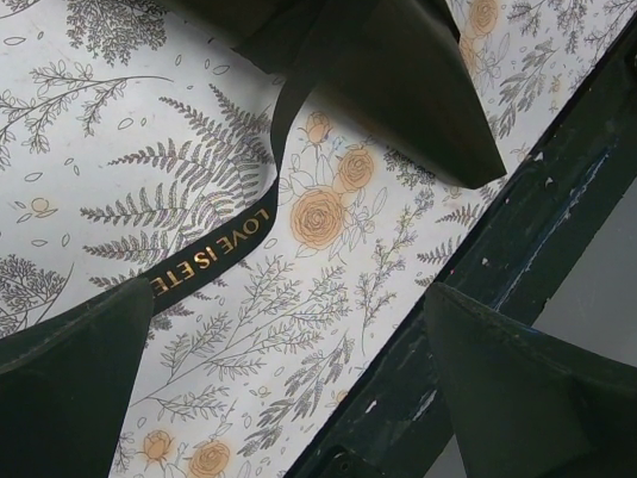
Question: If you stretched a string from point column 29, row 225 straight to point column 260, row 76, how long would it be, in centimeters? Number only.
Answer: 14.6

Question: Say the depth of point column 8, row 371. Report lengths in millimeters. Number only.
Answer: 74

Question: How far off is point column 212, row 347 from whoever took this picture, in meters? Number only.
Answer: 0.286

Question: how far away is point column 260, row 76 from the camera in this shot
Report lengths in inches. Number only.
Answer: 10.4

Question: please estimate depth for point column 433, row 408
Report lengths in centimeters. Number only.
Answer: 39.9

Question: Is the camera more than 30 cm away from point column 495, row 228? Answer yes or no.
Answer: Yes.

